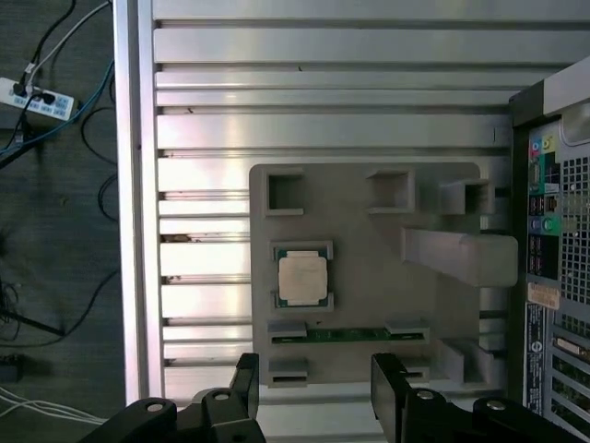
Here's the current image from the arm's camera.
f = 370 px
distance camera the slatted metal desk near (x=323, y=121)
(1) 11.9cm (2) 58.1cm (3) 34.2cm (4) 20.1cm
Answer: (3) 34.2cm
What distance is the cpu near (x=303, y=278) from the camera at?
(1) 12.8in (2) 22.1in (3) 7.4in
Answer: (1) 12.8in
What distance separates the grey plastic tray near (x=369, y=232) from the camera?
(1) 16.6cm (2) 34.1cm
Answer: (2) 34.1cm
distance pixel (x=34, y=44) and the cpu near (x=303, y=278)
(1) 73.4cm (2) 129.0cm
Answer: (2) 129.0cm
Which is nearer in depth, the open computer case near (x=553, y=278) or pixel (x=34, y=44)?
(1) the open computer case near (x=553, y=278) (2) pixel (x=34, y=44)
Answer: (1) the open computer case near (x=553, y=278)
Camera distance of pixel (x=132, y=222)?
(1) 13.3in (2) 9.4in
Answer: (1) 13.3in
